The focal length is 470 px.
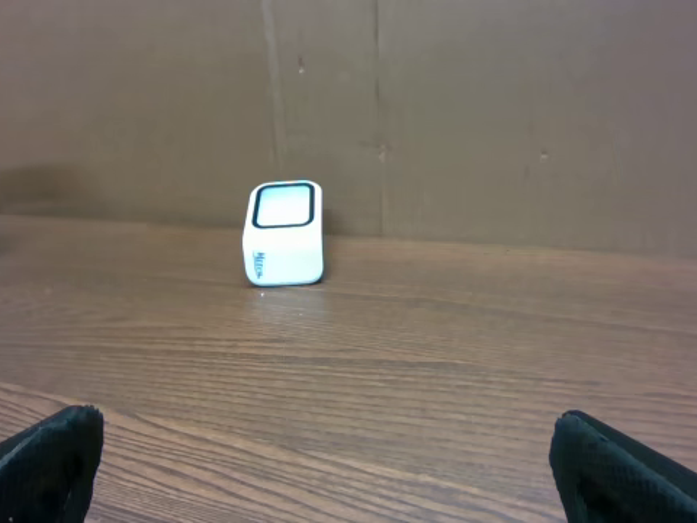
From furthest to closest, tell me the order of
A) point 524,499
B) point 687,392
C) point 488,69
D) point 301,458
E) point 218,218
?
point 218,218 > point 488,69 > point 687,392 > point 301,458 > point 524,499

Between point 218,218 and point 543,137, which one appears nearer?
point 543,137

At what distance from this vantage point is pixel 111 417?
0.36m

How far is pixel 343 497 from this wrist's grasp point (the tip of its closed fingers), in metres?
0.22

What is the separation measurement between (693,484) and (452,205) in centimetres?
56.2

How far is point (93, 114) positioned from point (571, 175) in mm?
689

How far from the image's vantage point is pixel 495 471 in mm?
302

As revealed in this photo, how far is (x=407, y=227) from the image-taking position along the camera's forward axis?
0.64 metres

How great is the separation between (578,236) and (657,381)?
248mm

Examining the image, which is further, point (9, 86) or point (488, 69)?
point (9, 86)

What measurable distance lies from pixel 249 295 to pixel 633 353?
37.1cm

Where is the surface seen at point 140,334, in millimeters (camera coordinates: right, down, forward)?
(-209, 73, 462)

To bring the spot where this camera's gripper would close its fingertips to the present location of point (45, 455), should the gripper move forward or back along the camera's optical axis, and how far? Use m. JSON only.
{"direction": "back", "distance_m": 0.020}

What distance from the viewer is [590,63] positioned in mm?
501

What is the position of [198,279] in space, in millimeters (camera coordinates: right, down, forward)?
(-183, 22, 566)

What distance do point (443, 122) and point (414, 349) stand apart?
0.29m

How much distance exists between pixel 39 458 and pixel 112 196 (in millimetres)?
799

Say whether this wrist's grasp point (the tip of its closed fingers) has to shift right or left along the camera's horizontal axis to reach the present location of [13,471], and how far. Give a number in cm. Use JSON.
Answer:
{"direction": "left", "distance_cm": 4.6}

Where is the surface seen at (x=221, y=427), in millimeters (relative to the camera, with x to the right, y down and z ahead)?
(-95, 123, 346)

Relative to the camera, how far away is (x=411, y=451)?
320 mm

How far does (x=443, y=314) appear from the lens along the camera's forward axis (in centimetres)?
46.9

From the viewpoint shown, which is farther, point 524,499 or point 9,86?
point 9,86

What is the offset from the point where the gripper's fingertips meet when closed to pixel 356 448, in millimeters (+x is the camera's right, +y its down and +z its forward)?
(9, 94, 229)

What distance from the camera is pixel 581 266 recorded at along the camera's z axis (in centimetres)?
54.8

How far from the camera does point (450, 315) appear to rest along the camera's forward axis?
1.529ft

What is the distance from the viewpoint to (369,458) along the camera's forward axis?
1.036 feet

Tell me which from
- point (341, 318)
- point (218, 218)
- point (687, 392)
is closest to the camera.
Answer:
point (687, 392)
